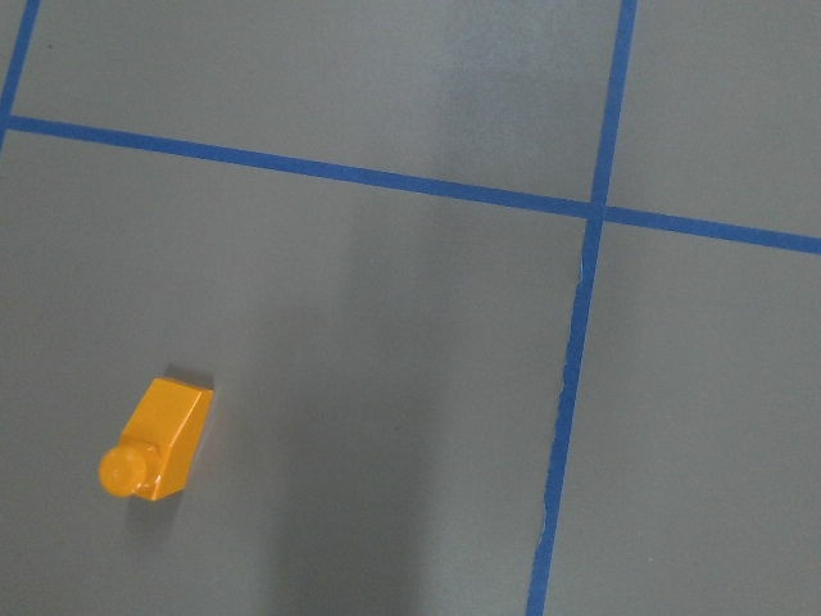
Width-wise, the orange block at (146, 467) comes in at 4.3 cm.
In the real world, the longest dimension of the orange block at (146, 467) is about 6.7 cm.
